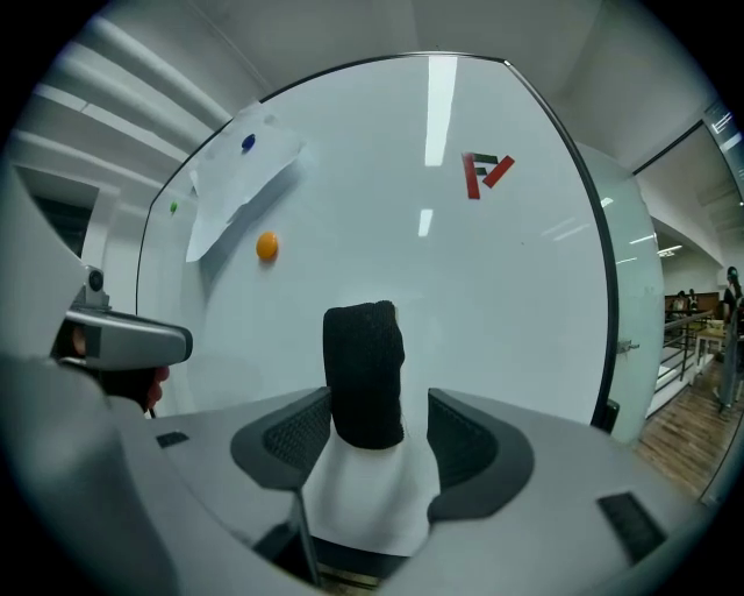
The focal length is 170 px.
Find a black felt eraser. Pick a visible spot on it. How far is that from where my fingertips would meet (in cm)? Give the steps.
Where the fingertips would meet: pixel (363, 383), depth ≈ 10.7 cm
Black felt eraser: pixel (363, 340), depth ≈ 11.0 cm
Ahead = object depth - fingertip depth = 11.0 - 10.7 = 0.3 cm
Right of the fingertips ≈ 0.0 cm
Down from the fingertips ≈ -2.8 cm
Straight-line distance = √(ahead² + right² + down²) = √(0.3² + 0.0² + (-2.8)²) = 2.8 cm
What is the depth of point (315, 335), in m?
0.157
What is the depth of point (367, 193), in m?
0.151
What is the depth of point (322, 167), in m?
0.163
